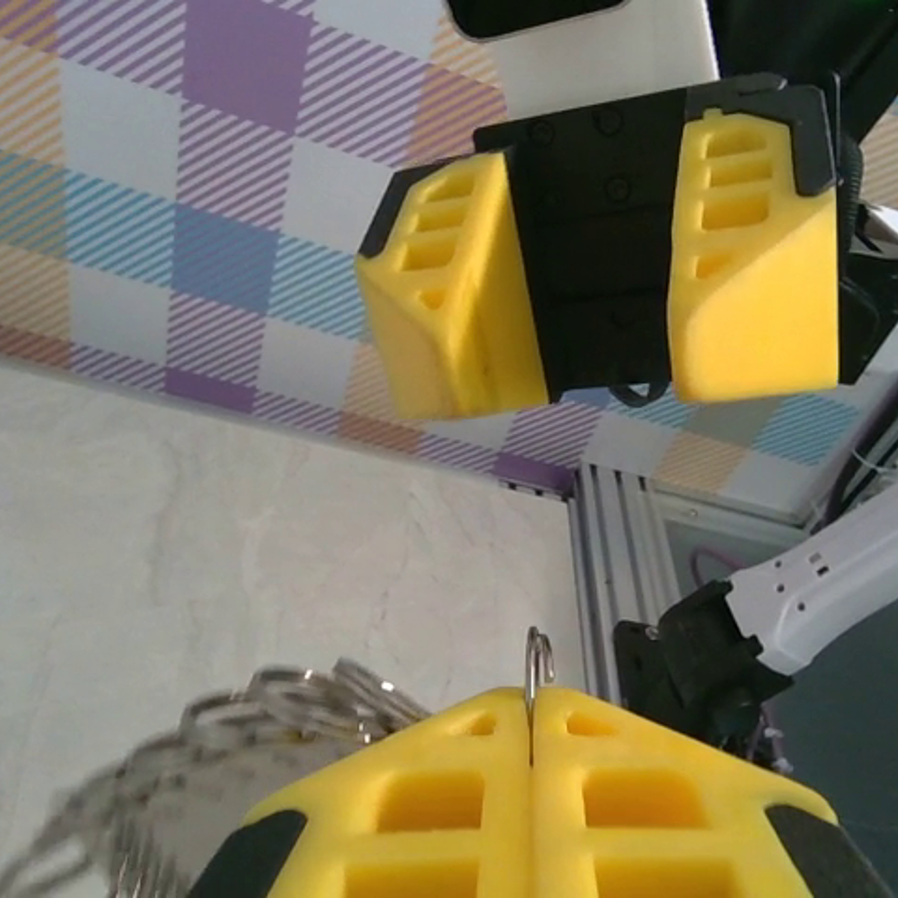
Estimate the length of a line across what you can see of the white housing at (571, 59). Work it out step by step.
True size: about 4.9 cm
Endpoints: (496, 74), (709, 33)
Apparent size = sqrt((709 - 496)^2 + (74 - 33)^2) = 217 px
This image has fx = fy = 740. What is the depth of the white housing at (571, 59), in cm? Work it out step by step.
Depth = focal length * true size / apparent size = 740 * 4.9 / 217 = 16.7 cm
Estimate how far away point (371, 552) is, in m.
0.63
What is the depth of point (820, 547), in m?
0.47
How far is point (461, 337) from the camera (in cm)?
11.9
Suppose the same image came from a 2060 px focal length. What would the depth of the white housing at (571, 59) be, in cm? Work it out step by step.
Depth = focal length * true size / apparent size = 2060 * 4.9 / 217 = 46.5 cm
